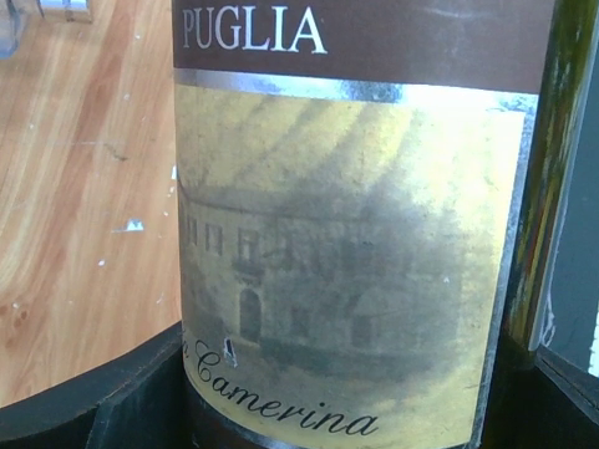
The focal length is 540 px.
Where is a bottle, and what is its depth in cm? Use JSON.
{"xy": [369, 124], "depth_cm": 7.2}
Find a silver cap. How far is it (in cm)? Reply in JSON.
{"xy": [56, 3], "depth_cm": 25.3}
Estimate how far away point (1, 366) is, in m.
0.300
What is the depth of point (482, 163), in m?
0.077
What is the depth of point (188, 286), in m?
0.094
